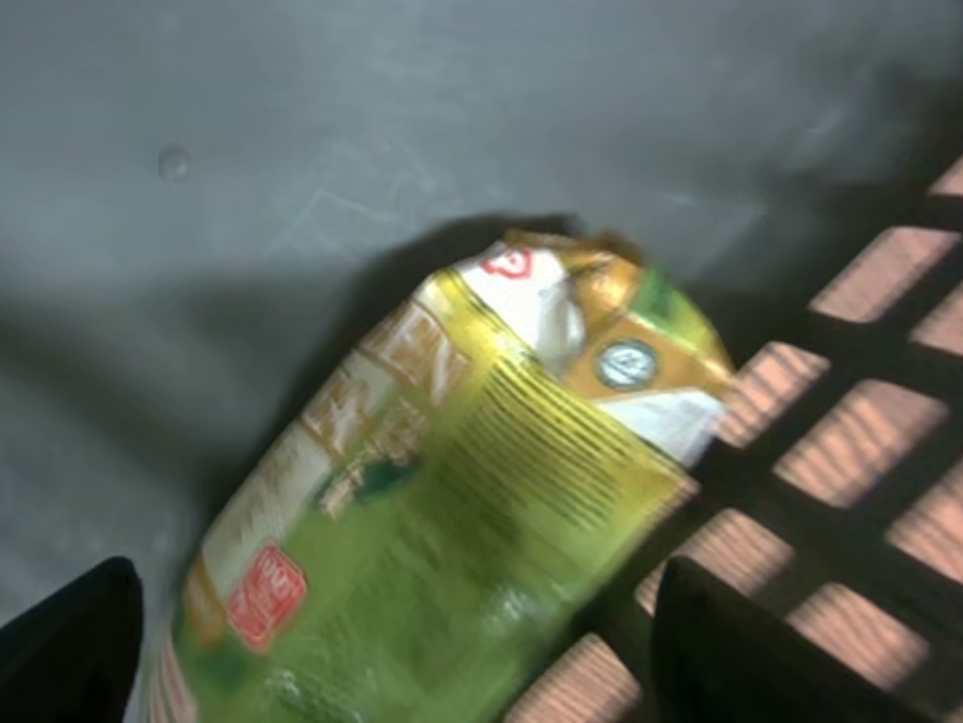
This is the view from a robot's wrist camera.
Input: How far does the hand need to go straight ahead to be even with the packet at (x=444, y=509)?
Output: 2.3 centimeters
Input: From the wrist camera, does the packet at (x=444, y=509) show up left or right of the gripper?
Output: right
